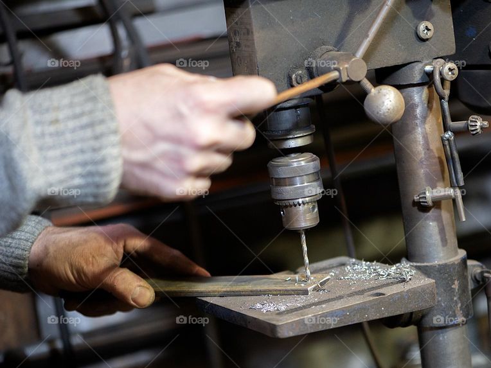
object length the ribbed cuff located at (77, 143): 9 centimeters
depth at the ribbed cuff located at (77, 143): 76 centimeters
